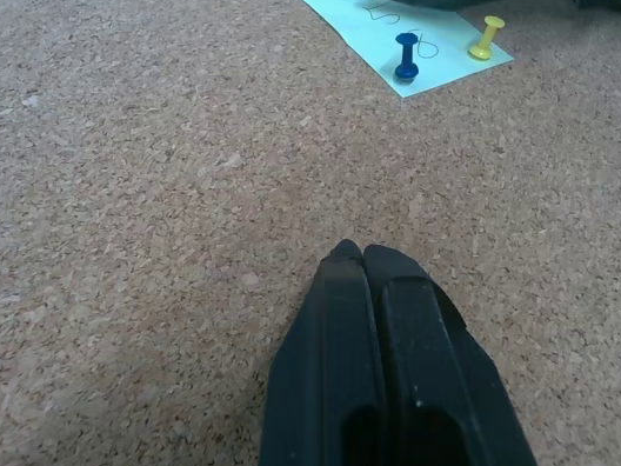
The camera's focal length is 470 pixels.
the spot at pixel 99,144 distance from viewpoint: 12.3 centimetres
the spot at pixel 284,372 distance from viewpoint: 6.8 centimetres
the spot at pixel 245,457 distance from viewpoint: 8.3 centimetres
